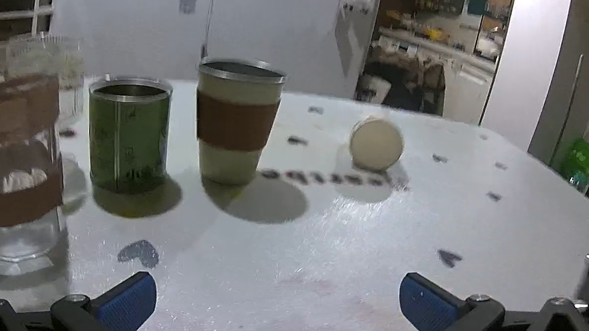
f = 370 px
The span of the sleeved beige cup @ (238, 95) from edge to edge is 0.067 m.
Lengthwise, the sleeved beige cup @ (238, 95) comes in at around 0.123 m.
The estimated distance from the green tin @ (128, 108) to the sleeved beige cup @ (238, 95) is 0.091 m.
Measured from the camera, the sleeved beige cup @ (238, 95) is 0.299 m away.
